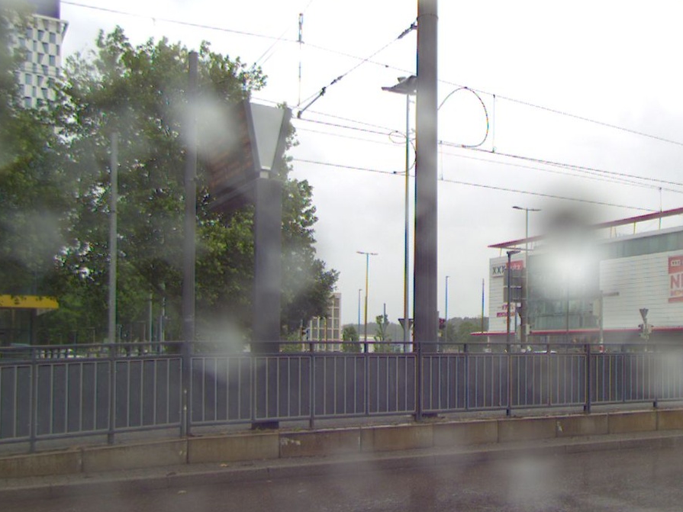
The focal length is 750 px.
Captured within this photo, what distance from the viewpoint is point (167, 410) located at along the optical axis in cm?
779

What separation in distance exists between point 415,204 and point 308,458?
3626 millimetres

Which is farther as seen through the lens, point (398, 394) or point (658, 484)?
point (658, 484)

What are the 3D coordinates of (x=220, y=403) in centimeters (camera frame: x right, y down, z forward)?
(-127, 151, 803)

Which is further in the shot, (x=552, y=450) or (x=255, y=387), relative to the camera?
(x=552, y=450)

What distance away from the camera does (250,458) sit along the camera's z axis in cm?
779

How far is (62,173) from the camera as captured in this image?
38.1m

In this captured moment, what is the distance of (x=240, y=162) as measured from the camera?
902 cm

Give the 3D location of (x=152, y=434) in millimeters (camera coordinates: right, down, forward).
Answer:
(-1854, 1695, 7445)

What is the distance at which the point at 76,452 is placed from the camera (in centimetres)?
726

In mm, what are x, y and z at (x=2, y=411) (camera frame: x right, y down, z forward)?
(-3093, 1380, 7078)

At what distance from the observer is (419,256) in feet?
32.0

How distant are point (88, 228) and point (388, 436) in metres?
30.2

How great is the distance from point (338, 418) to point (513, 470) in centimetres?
255

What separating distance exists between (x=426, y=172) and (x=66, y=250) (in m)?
30.4

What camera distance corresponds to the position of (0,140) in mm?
31469

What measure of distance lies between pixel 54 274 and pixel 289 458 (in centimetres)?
3402

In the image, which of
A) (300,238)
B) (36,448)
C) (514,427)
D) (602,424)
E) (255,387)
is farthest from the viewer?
(300,238)

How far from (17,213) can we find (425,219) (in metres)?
25.5

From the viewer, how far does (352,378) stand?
8742mm

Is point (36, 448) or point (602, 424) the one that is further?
point (602, 424)

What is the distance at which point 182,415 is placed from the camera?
7.86m

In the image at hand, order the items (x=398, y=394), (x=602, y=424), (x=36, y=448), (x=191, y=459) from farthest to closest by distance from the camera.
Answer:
(x=602, y=424)
(x=398, y=394)
(x=191, y=459)
(x=36, y=448)
